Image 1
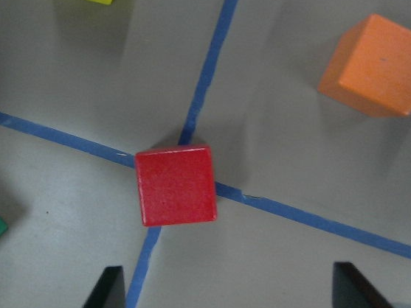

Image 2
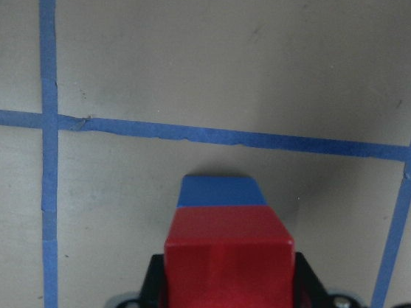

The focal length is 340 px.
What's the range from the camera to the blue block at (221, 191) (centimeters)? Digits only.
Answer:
20.1
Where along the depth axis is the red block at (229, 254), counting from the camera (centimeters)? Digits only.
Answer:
13.6
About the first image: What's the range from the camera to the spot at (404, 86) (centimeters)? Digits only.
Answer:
21.2
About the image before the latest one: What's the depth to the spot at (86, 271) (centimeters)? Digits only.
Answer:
27.8
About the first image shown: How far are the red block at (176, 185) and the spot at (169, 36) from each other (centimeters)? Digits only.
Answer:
11.7
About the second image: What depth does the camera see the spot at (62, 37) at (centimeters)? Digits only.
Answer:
20.4
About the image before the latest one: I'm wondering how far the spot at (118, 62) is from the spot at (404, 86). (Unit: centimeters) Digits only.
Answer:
20.0
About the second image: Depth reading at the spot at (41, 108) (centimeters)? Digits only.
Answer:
21.5
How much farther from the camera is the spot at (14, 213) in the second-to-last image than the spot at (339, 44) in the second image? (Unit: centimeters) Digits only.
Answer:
6.8
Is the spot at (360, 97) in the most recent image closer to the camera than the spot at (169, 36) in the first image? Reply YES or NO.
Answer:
YES
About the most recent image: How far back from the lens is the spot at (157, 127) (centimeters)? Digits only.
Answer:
21.9
